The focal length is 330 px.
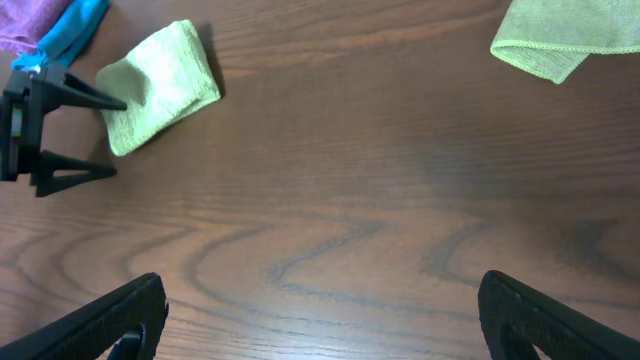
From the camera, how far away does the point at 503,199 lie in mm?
249

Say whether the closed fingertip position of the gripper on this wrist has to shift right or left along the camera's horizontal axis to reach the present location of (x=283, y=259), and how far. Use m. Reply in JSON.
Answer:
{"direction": "left", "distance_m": 0.031}

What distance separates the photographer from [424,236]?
0.857 feet

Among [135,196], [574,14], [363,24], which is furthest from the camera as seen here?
[135,196]

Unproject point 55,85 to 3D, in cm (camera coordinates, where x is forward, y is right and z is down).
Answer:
(30.7, -25.0, -8.9)

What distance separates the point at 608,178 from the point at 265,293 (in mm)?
283

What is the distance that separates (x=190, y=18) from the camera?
0.450 metres

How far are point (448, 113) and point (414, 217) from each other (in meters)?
0.097

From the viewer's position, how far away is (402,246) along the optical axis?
26.5cm

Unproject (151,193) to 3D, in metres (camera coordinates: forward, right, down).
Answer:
(0.381, -0.195, 0.018)

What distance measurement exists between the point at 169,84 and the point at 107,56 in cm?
21.2

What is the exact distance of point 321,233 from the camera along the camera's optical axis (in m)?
0.293

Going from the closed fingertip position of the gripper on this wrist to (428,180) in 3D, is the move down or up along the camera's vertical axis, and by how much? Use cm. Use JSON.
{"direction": "up", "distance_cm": 3.3}

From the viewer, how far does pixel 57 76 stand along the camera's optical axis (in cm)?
31.9

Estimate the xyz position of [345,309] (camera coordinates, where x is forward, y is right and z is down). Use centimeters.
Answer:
(26.6, 2.3, 10.8)

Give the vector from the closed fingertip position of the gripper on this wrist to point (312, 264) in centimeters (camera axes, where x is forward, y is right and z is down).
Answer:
(19.2, -0.4, 4.1)

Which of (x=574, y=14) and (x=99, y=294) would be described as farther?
(x=99, y=294)

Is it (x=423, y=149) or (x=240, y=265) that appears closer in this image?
(x=423, y=149)

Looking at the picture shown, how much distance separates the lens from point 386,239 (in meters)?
0.271

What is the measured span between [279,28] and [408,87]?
0.179 metres

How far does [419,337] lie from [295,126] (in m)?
0.221

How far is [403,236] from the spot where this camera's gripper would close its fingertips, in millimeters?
187

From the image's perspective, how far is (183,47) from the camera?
38.2 cm

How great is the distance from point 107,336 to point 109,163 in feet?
1.372

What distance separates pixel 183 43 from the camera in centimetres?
38.4

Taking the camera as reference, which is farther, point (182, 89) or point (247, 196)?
point (182, 89)

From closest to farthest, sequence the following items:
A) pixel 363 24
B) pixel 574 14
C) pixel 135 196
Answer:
1. pixel 574 14
2. pixel 363 24
3. pixel 135 196
